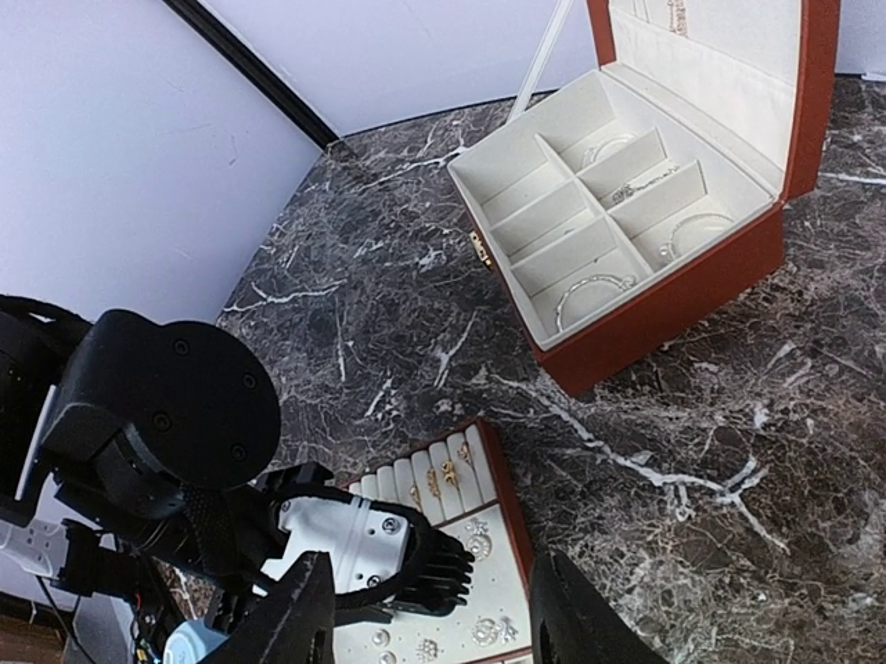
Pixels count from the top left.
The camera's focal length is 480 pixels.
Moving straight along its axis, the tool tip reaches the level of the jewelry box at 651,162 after 12.0 inches.
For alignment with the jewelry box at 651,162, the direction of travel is right.
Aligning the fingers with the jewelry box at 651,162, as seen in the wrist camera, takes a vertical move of 2.6 inches up.
